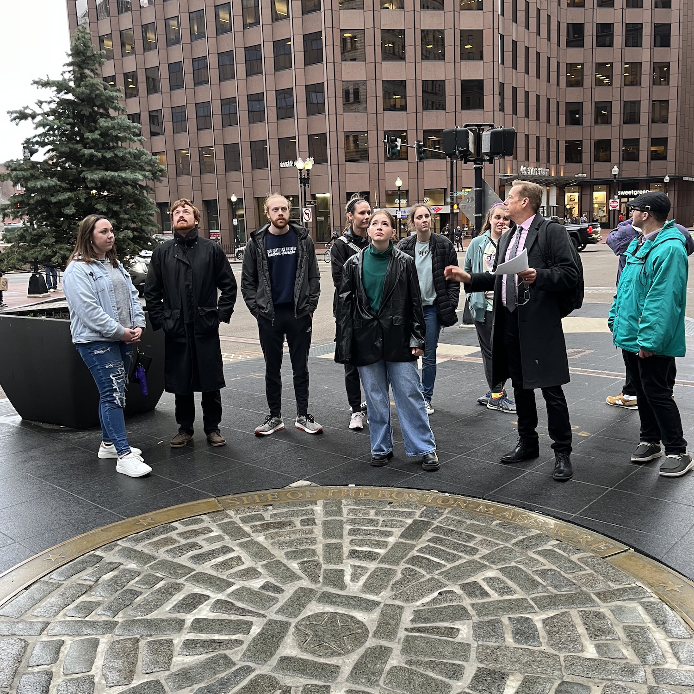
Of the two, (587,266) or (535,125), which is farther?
(535,125)

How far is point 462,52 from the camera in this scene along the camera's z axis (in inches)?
2029

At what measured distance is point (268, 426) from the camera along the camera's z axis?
6309 millimetres

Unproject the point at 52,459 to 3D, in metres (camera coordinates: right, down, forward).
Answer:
(-2.53, 0.97, 5.80)

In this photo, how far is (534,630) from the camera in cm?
304

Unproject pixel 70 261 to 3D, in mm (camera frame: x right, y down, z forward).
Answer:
(-2275, -703, 5547)

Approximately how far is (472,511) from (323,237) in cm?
5091

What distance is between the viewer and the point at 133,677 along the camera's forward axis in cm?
280

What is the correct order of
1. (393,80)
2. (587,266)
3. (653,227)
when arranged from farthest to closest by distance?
(393,80) > (587,266) > (653,227)

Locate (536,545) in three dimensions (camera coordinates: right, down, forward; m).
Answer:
(1.09, 1.14, 3.89)

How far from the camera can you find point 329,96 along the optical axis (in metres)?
50.3

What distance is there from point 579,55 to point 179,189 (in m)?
39.1

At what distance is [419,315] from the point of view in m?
5.32

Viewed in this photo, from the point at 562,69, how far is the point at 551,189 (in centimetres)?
1139

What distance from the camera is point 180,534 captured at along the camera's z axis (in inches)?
165

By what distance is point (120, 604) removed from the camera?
11.1ft

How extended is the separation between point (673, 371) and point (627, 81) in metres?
67.7

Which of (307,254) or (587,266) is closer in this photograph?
(307,254)

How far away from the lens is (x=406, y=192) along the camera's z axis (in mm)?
52250

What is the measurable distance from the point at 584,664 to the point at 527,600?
52 cm

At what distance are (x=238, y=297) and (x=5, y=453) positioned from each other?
1615 centimetres

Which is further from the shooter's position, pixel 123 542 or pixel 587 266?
pixel 587 266

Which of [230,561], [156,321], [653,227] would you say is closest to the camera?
[230,561]
